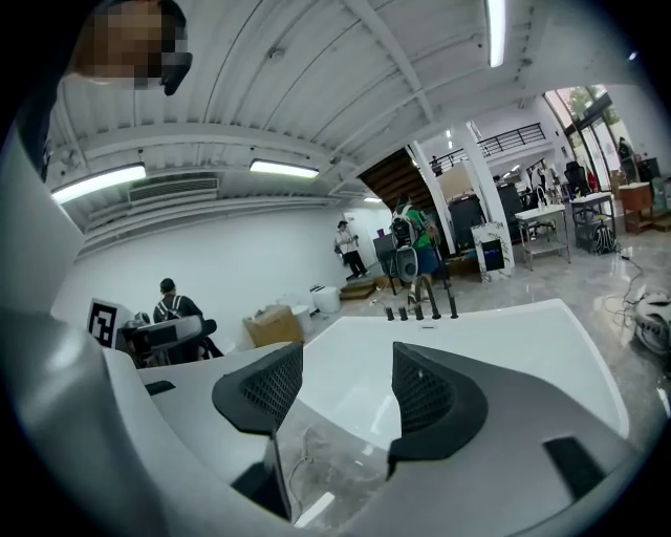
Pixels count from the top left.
A string stretched from the fittings at (418,307) to pixel (272,197) would measure 3.12 m.
Between the fittings at (418,307) and pixel (363,144), the object deeper in the scene is pixel (363,144).
Taking depth into account, pixel (273,154) and pixel (308,163) are 0.78 m apart.
In this image, the depth of pixel (308,163) is roughly 2.65 m.
In the real scene, pixel (363,144) and pixel (325,367) are separated by 3.48 m, point to point.
The distance between the lens and pixel (273,154) is 2.05 m.
Looking through the camera, pixel (272,197) is about 2.82 m away.
Of pixel (379,394) and pixel (325,367), the lower depth value goes to pixel (379,394).
